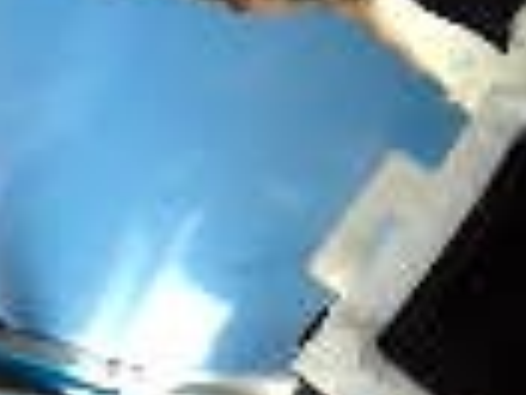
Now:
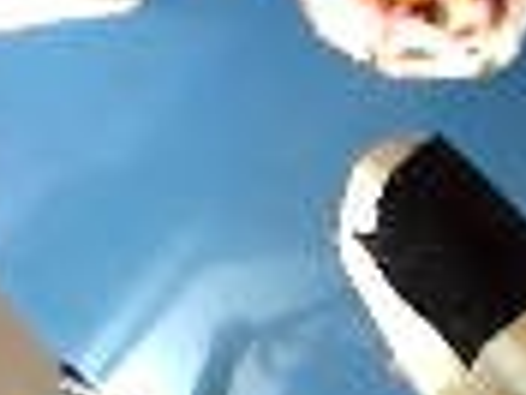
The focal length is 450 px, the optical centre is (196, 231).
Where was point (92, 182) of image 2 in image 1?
out of view
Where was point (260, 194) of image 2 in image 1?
out of view
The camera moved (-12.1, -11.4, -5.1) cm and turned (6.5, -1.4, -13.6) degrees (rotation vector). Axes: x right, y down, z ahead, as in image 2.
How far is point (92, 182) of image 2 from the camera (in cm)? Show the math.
Match in image 1: out of view, so can't triangulate
Depth by eye ≈ 29.2 cm
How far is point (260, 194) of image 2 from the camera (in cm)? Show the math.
Match in image 1: out of view, so can't triangulate
Depth by eye ≈ 23.6 cm
